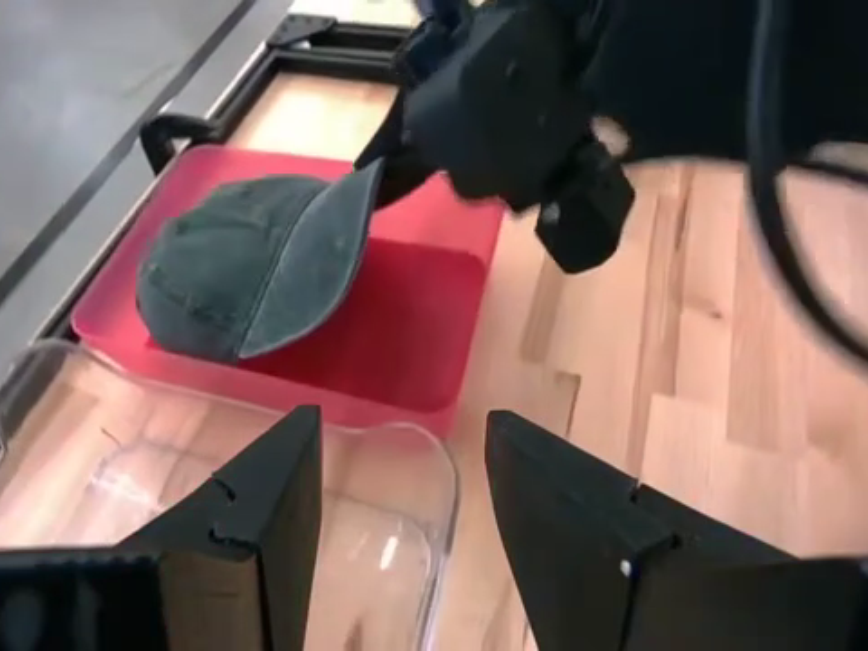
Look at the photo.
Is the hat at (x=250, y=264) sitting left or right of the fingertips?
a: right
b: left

b: left

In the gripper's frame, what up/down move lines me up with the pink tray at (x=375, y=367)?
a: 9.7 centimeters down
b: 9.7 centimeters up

a: 9.7 centimeters down

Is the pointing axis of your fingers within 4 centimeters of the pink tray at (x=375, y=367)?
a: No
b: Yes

a: No

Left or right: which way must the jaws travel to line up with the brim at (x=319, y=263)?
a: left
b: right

a: left

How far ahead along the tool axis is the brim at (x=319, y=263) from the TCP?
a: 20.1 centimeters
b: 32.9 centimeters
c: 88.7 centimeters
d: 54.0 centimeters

a: 20.1 centimeters

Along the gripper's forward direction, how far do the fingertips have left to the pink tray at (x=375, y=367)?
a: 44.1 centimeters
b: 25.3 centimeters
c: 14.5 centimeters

b: 25.3 centimeters

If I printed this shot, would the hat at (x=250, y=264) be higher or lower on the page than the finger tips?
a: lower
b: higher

b: higher

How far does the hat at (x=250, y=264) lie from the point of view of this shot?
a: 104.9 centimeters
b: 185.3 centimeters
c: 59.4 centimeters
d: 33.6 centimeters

d: 33.6 centimeters

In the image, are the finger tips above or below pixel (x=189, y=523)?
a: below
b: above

b: above

